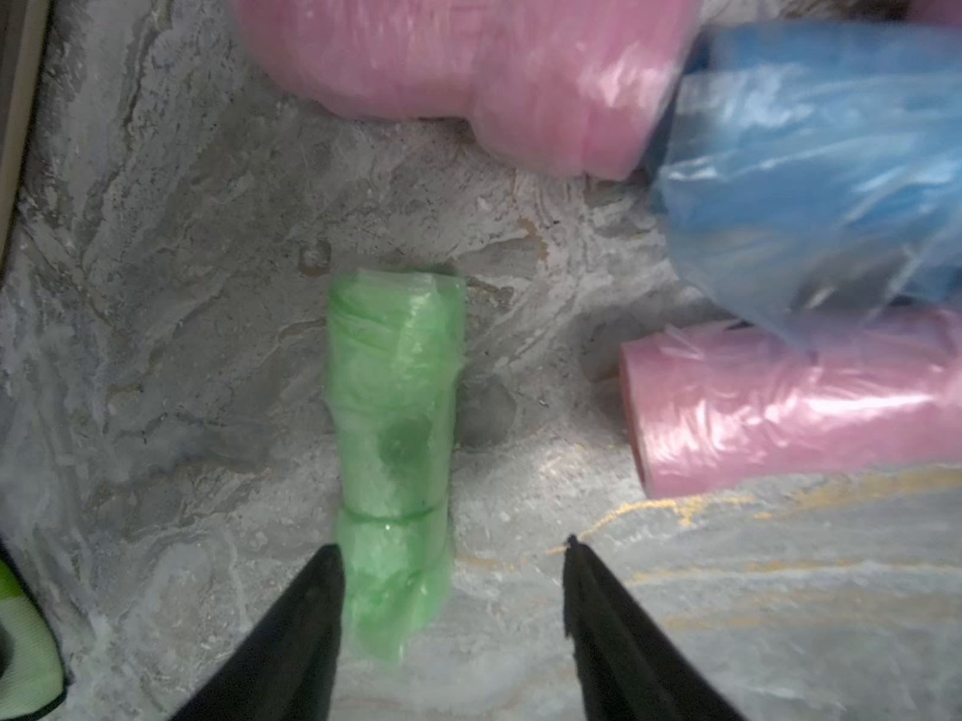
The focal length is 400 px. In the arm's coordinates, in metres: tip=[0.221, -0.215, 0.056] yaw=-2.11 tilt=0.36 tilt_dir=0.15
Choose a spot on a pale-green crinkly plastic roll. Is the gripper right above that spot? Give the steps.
Pale-green crinkly plastic roll: pixel (395, 448)
Where the gripper would land: (489, 462)
Error right in the picture: about -0.022 m
Error up in the picture: about 0.018 m
Picture right, in the arm's axes = (cos(yaw), sin(yaw)) = (cos(-2.11), sin(-2.11)) = (-0.513, -0.858)
Picture up, in the arm's axes = (-sin(yaw), cos(yaw)) = (0.858, -0.513)
Move = error right * picture right + error up * picture up = -0.022 * (-0.513, -0.858) + 0.018 * (0.858, -0.513) = (0.027, 0.010) m
Target = tip + move = (0.221, -0.215) + (0.027, 0.010) = (0.248, -0.205) m
Length of the move = sqrt(0.027^2 + 0.010^2) = 0.029 m
Lined up (within 0.02 m)? 0.029 >= 0.02, so no
